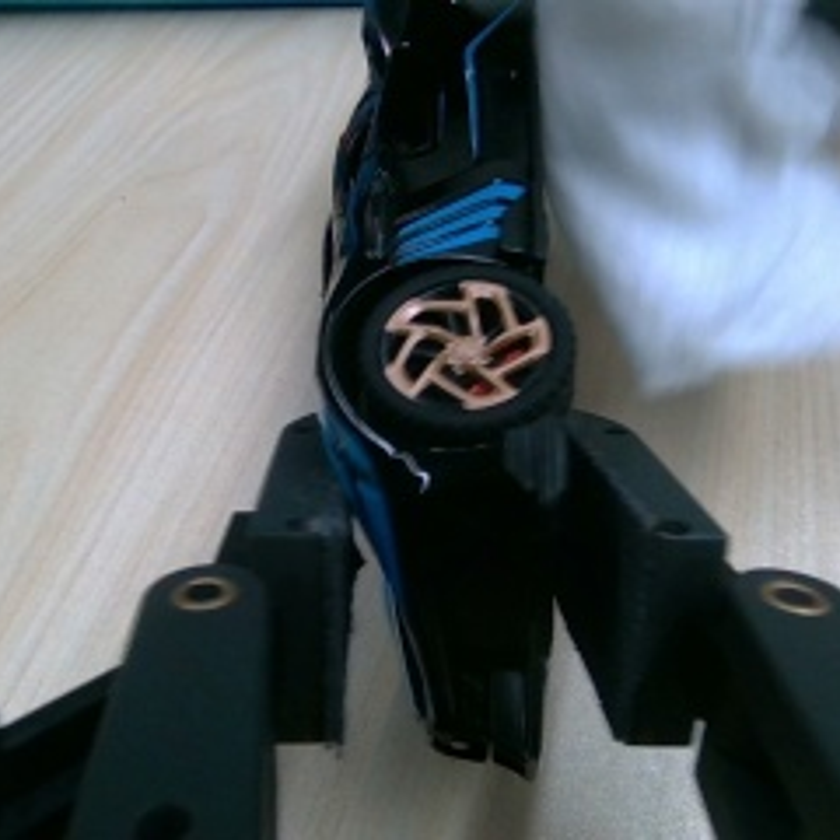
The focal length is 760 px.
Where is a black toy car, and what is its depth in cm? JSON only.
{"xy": [442, 341], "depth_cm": 8.2}
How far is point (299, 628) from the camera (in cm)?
7.4
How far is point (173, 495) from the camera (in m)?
0.145
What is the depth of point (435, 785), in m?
0.113
